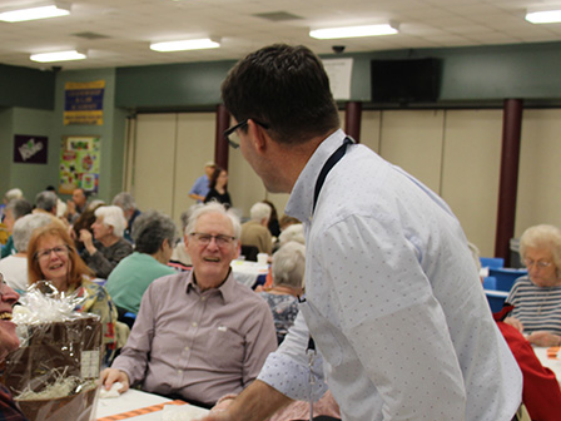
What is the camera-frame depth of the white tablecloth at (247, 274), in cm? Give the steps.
Opposite edges: (230, 267), (268, 267)
Real size parallel to the image plane ≈ 34.5 cm
Size in the image = 268 − 230 = 38 px
Focal length ≈ 820 px
Depth = focal length × real size ÷ size in the image = 820 × 34.5 ÷ 38 = 744.5 cm
